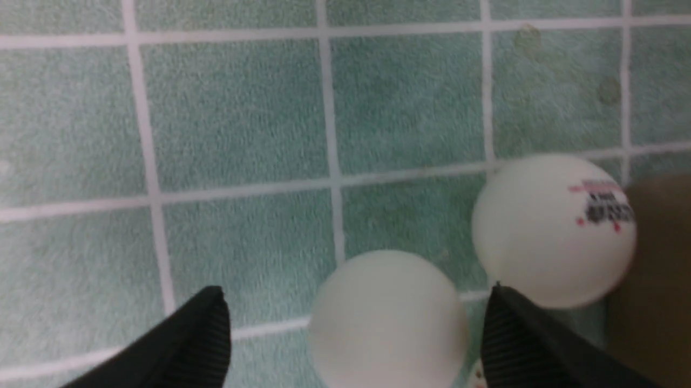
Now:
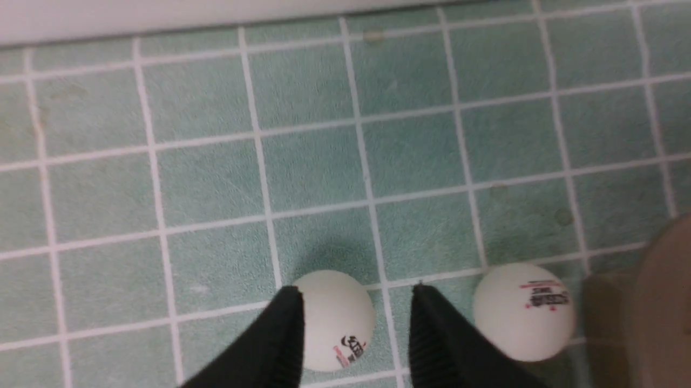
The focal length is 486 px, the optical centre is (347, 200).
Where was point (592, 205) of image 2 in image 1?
[648, 78]
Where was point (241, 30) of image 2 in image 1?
out of view
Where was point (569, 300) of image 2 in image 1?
[632, 216]
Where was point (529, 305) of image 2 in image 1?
[583, 219]
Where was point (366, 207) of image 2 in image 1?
[314, 41]
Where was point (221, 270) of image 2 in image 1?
[36, 133]
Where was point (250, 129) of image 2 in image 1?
out of view
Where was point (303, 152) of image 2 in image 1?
out of view
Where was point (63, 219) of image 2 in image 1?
out of view
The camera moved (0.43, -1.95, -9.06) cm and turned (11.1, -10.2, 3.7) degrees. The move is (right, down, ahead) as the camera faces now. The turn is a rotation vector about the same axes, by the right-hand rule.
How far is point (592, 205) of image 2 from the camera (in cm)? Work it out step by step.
In image 1: (648, 78)
Lens distortion: small
With the camera's turn undone = (648, 78) rotated by (-11.1, 10.2, -3.7) degrees = (763, 141)
Shift in x = 763 - 592 = 171 px
Pixels from centre = 763 - 347 = 416 px
Depth = (focal length × move right - pixels from centre × move ahead) / shift = (486 × 0.43 - 416 × (-9.06)) / 171 = (208.98 - (-3768.96)) / 171 = 3977.94 / 171 = 23.3 cm
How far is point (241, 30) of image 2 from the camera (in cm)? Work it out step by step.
In image 1: out of view, so can't triangulate
Depth by eye ≈ 23.1 cm
